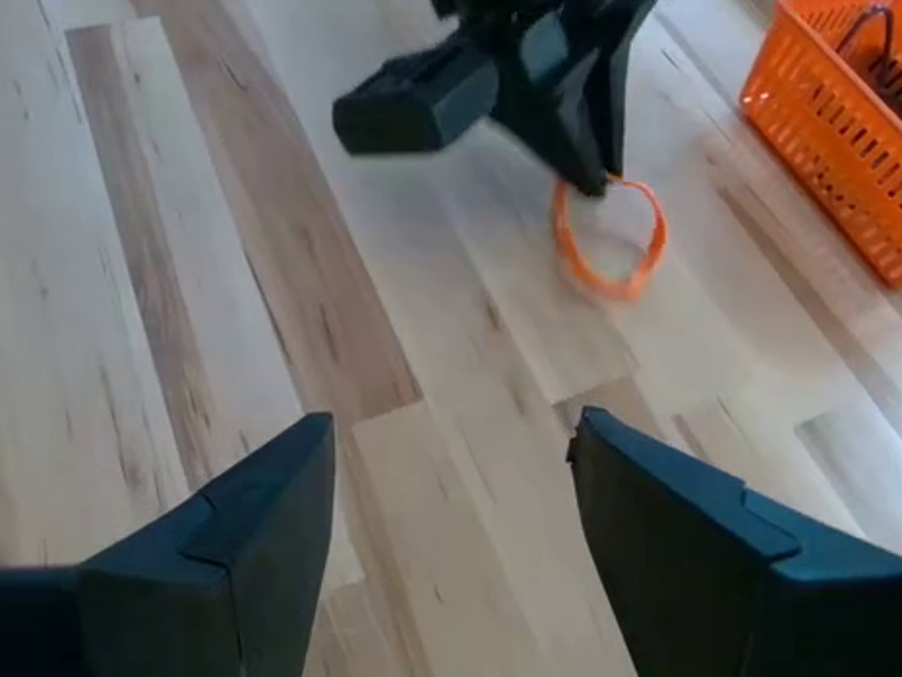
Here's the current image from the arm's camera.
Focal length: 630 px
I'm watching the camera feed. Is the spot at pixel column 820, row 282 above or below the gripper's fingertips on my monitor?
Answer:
above
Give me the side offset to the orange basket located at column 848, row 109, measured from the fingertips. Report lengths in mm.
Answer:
right: 184
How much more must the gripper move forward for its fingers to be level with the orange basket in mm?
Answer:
193
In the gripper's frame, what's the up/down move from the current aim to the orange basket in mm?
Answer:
up: 50
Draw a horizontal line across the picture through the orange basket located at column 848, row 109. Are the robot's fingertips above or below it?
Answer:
below
